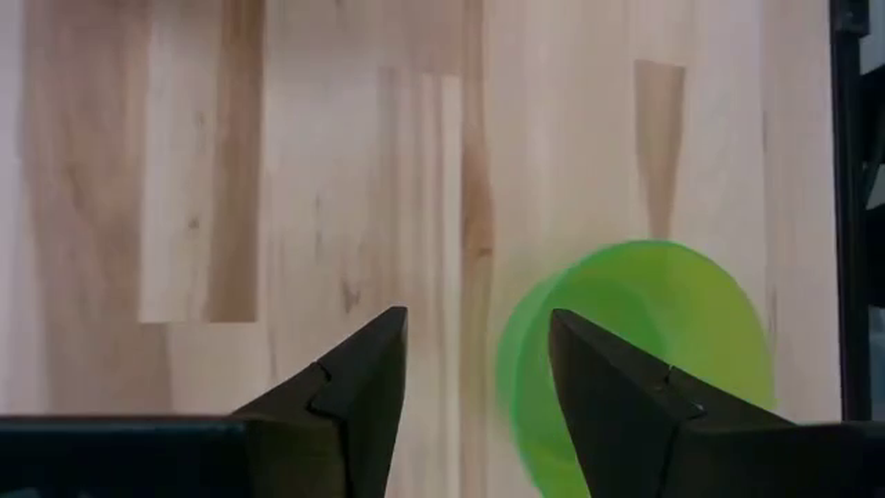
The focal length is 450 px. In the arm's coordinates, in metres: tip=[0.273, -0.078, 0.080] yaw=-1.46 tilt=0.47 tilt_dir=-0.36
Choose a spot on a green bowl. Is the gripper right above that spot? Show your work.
Green bowl: at (646, 288)
Going straight down, the gripper lands at: (419, 309)
Error right in the image ≈ 0.117 m
Error up in the image ≈ 0.009 m
Image right, in the arm's axes = (cos(yaw), sin(yaw)) = (cos(-1.46), sin(-1.46)) = (0.111, -0.994)
Image up, in the arm's axes = (-sin(yaw), cos(yaw)) = (0.994, 0.111)
Move = error right × image right + error up × image up = 0.117 × (0.111, -0.994) + 0.009 × (0.994, 0.111) = (0.022, -0.115) m
New position = tip + move = (0.273, -0.078) + (0.022, -0.115) = (0.295, -0.193) m
Length of the move = √(0.022² + (-0.115)²) = 0.117 m
Lined up (within 0.02 m)? 0.117 ≥ 0.02, so no
